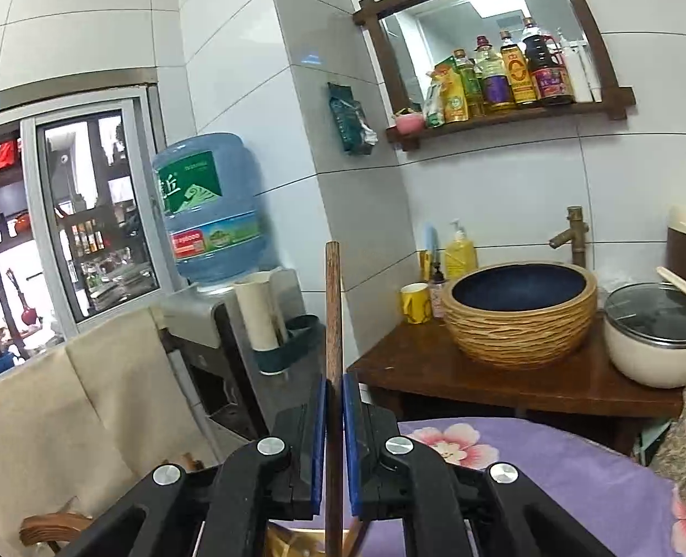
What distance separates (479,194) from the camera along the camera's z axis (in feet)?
3.100

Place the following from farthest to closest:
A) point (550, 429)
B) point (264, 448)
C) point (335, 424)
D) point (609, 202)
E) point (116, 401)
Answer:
point (116, 401), point (609, 202), point (550, 429), point (335, 424), point (264, 448)

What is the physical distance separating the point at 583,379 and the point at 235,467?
689 mm

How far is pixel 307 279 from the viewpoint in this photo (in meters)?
0.917

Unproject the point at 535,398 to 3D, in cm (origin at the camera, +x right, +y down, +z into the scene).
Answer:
(36.4, 22.1, 53.3)

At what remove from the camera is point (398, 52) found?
932mm

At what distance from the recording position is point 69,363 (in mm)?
697

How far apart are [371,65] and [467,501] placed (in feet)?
3.947

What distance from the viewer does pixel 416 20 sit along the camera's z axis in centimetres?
84.3

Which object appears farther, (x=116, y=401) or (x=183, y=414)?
(x=183, y=414)

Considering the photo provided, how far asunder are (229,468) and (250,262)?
0.847 metres

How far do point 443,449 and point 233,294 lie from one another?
0.570 metres

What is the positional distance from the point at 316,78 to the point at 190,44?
1.947ft

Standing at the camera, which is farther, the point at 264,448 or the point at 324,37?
the point at 324,37

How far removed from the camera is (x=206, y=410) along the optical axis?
1.000 m

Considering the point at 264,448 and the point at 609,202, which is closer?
the point at 264,448

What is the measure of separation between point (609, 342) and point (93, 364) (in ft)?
4.151

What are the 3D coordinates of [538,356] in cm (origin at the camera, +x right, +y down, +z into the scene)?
(38.5, 14.8, 57.3)

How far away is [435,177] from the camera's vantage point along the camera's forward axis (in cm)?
101.5

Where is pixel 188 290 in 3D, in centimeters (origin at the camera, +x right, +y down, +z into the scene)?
(-47.1, 3.3, 95.7)

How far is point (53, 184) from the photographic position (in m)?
0.708

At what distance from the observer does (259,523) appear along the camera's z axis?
5.5 cm

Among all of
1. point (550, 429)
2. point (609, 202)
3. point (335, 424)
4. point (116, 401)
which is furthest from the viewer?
point (116, 401)
